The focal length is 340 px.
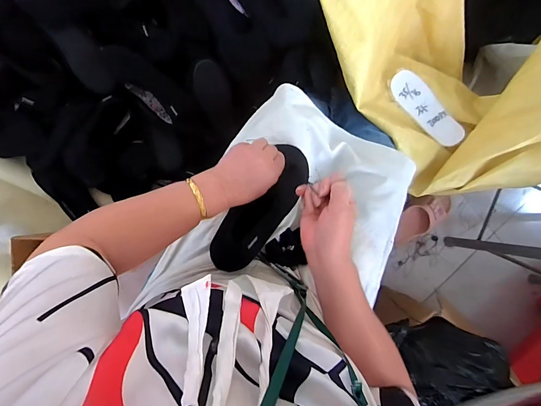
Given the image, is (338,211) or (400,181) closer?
(338,211)

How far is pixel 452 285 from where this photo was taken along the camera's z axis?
1210 millimetres

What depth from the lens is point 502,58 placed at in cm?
88.4

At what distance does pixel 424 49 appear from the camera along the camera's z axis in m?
0.81

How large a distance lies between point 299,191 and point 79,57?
61.1 cm

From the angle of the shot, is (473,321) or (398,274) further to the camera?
(473,321)

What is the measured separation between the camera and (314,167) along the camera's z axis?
634mm

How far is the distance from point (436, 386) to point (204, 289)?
0.56m

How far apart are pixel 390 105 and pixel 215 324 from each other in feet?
2.05

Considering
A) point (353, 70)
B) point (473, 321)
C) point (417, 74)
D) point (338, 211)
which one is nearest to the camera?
point (338, 211)

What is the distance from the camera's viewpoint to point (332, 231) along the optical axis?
0.42m

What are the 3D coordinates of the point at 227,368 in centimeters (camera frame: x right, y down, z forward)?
(-3.1, 11.7, 23.5)

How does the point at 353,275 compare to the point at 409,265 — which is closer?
the point at 353,275

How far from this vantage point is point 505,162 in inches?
25.59

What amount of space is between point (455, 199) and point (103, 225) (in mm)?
1026

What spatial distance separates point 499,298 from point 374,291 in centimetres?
81.6

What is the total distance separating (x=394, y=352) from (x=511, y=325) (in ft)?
3.19

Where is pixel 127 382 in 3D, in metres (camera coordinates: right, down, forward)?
(-0.093, 0.116, 0.214)

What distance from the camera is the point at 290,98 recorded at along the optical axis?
59.4 cm

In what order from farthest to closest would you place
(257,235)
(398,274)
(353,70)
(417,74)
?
(398,274)
(417,74)
(353,70)
(257,235)

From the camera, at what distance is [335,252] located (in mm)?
420

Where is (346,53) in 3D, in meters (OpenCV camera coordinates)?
(0.146, -0.289, 0.655)

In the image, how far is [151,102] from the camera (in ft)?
2.56
